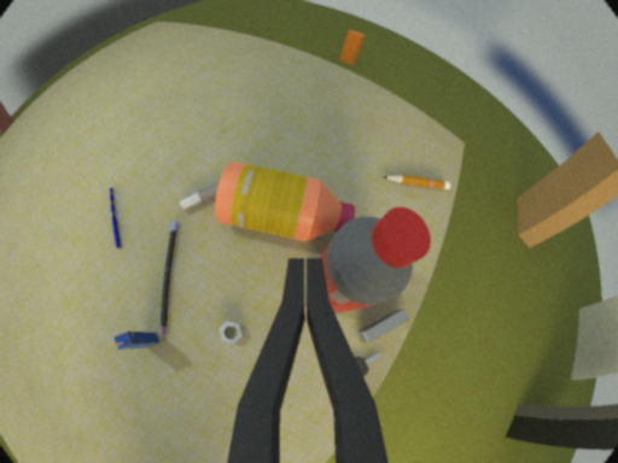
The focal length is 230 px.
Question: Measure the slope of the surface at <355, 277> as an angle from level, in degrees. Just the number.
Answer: 57

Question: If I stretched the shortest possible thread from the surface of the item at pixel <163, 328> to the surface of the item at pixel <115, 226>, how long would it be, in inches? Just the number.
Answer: 2.5

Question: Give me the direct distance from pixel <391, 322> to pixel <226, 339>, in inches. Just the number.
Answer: 6.1

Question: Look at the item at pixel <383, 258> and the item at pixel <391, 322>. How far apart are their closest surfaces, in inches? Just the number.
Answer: 0.9

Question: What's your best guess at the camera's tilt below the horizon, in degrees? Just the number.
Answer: 64

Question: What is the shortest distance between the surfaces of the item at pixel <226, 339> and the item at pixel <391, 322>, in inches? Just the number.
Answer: 4.3

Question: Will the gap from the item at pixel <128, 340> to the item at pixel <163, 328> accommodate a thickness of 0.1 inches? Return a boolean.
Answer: true

